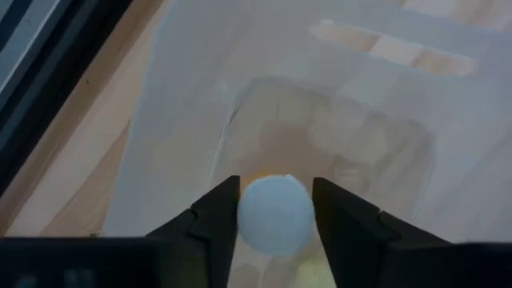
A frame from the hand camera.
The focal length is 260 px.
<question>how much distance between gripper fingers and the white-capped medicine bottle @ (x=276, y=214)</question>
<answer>21 millimetres</answer>
